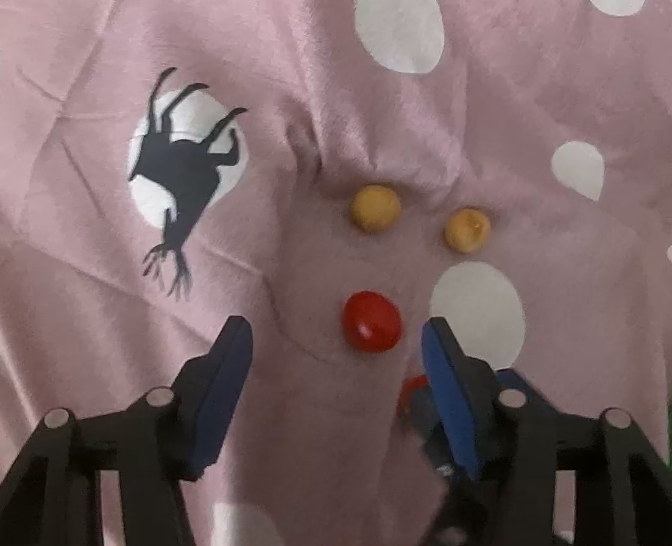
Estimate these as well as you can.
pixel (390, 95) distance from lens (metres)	0.186
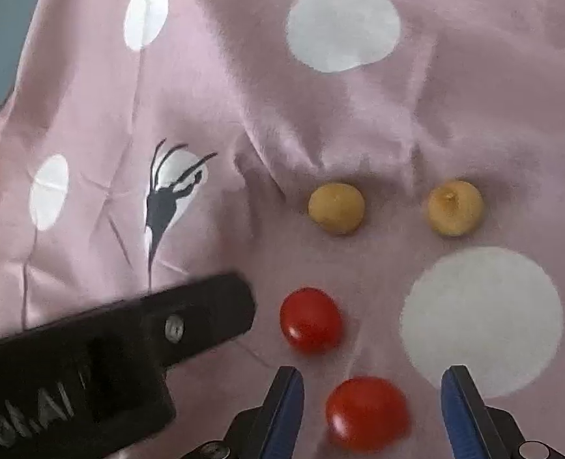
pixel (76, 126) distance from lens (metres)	0.338
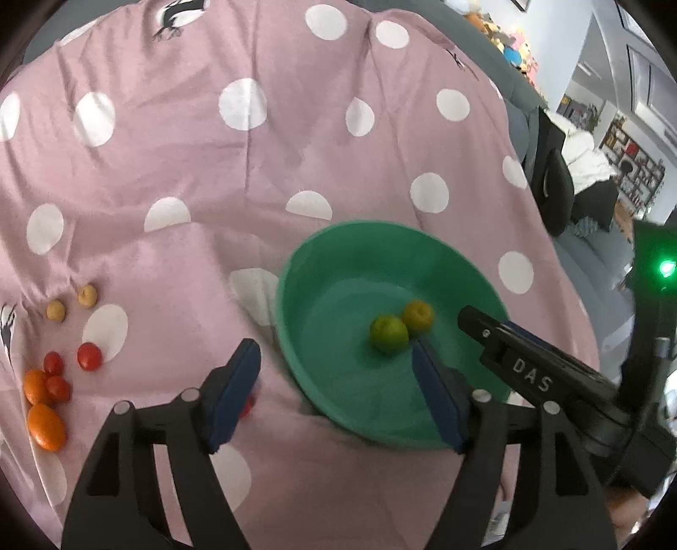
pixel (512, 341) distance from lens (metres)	0.095
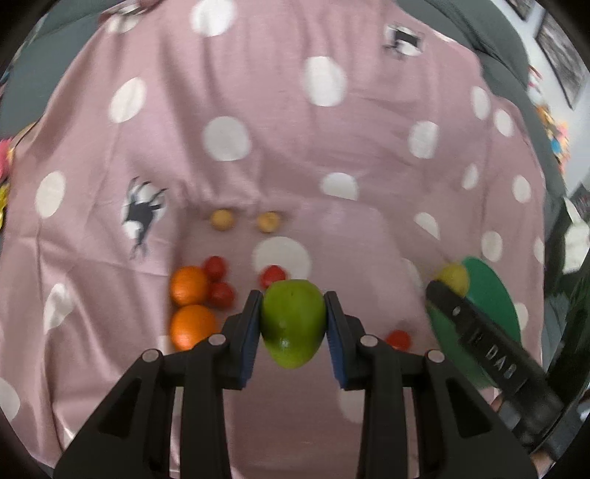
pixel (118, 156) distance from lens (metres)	0.230
